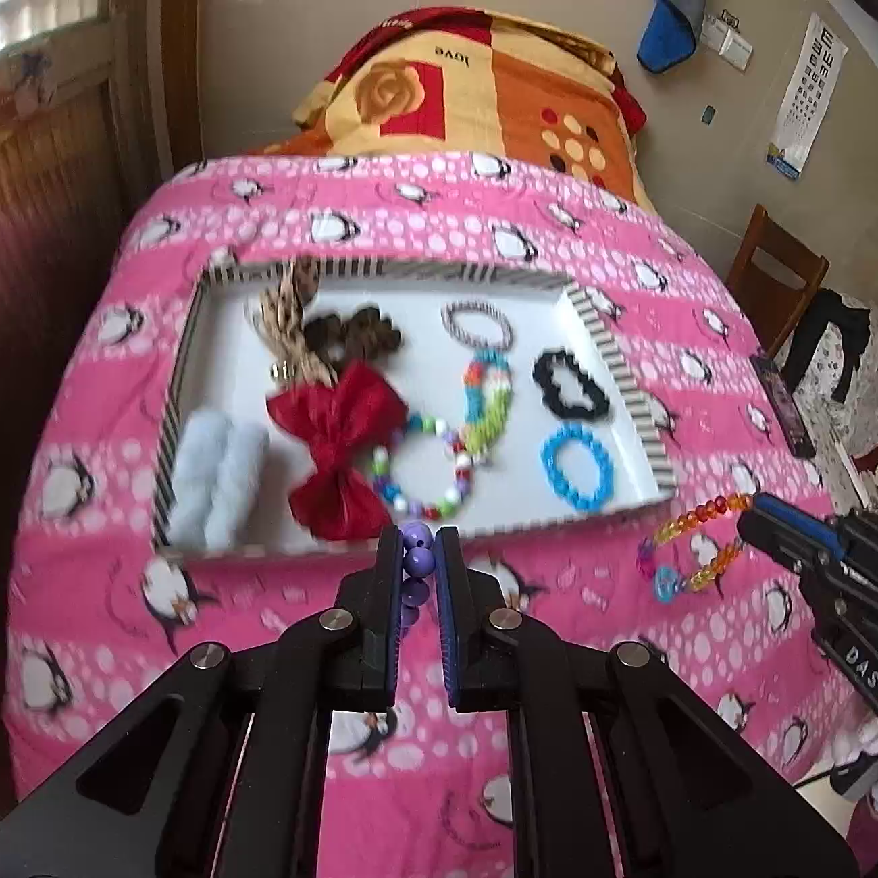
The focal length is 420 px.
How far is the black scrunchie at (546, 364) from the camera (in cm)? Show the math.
Real size: about 6.5 cm
Edge pixels: (539, 357), (593, 421)
Size in the image = sqrt((593 - 539)^2 + (421 - 357)^2) = 84 px
Depth = focal length * real size / size in the image = 420 * 6.5 / 84 = 32.5 cm
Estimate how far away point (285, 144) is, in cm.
48.7
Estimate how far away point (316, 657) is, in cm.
6.2
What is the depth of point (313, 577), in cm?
21.9
